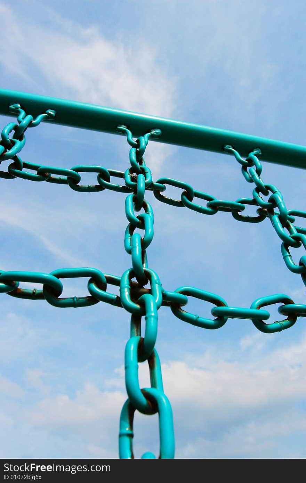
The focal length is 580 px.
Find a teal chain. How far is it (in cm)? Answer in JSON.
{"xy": [142, 310], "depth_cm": 81.8}
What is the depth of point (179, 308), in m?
0.930
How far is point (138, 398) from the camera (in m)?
0.709
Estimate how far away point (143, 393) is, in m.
0.730
